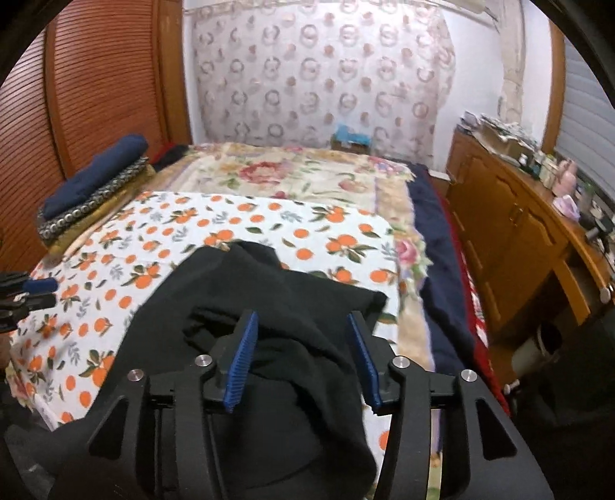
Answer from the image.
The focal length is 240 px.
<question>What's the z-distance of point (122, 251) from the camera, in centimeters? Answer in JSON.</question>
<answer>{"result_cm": 31}</answer>
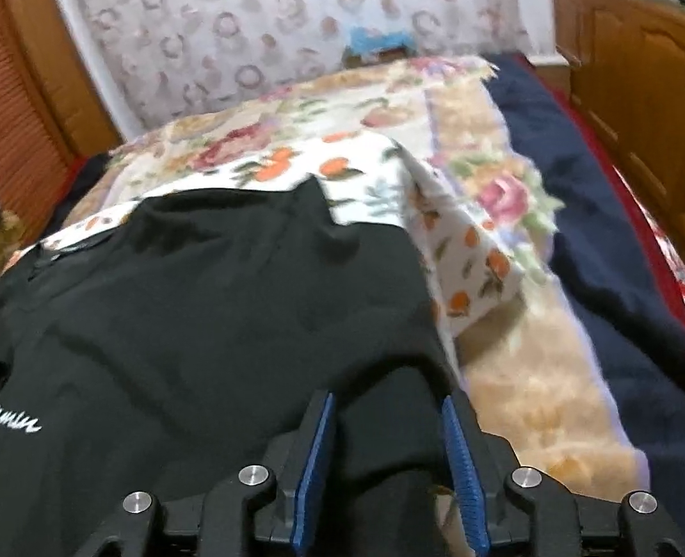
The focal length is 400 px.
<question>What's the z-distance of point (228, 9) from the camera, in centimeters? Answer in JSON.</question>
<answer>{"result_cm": 160}</answer>
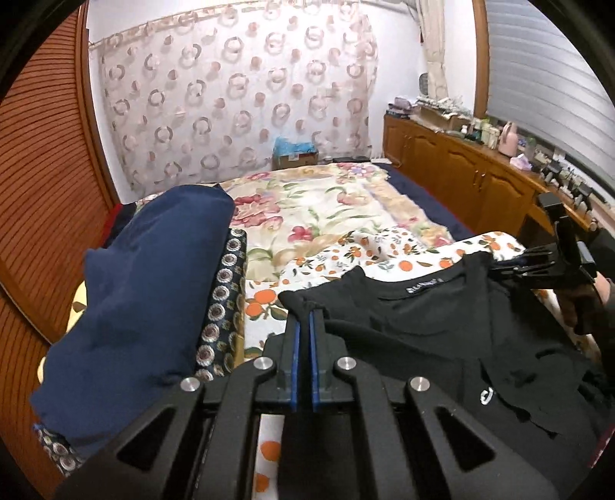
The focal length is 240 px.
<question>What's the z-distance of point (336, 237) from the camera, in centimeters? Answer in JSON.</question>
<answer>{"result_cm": 79}</answer>
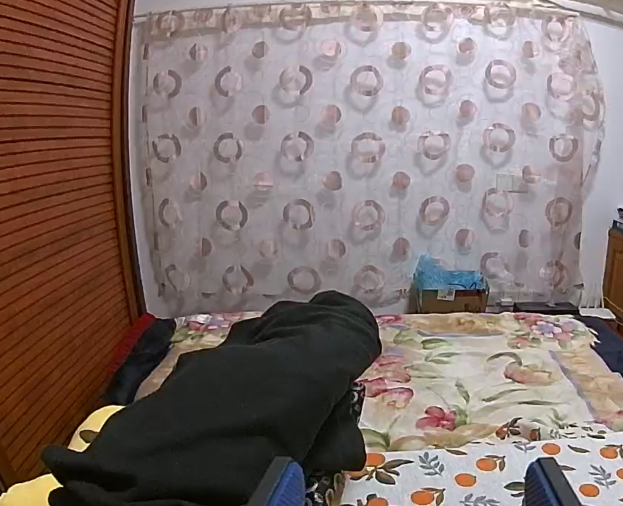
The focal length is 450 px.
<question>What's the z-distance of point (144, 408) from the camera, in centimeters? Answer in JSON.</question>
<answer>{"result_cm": 29}</answer>
